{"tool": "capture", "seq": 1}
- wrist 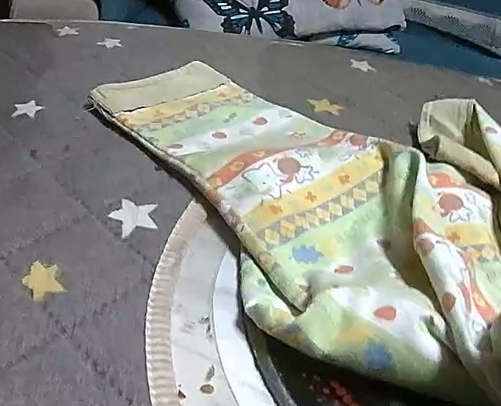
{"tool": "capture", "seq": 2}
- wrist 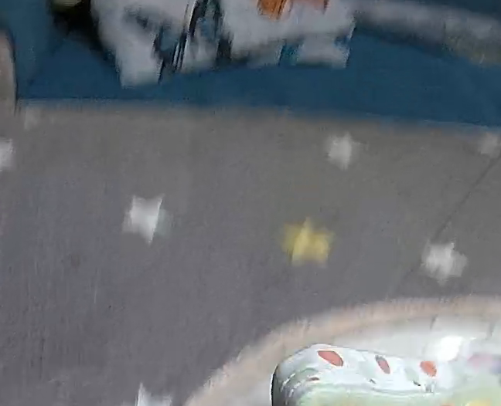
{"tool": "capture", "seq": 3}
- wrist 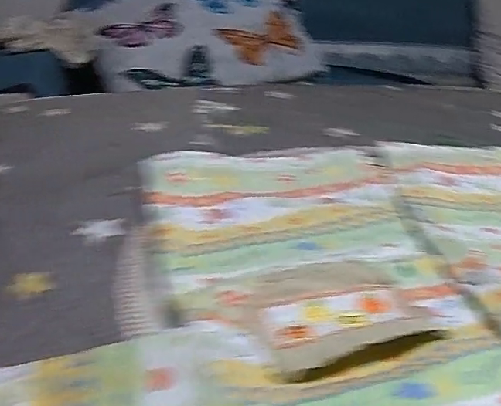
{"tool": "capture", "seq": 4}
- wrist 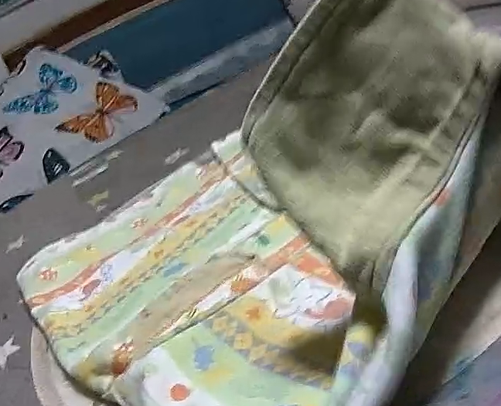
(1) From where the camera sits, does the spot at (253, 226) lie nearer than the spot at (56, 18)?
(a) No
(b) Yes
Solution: b
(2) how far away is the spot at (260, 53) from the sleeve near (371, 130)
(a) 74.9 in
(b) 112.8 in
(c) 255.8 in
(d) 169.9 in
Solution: a
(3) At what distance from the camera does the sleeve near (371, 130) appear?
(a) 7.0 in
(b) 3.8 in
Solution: a
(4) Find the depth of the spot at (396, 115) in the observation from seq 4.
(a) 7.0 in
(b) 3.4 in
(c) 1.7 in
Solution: a
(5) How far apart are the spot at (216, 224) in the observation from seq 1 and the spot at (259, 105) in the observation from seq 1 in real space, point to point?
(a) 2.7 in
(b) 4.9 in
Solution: b
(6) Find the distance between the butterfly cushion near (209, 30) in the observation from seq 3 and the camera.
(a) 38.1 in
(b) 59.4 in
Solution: b
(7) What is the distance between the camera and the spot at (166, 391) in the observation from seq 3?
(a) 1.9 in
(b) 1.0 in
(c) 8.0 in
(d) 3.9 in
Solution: c
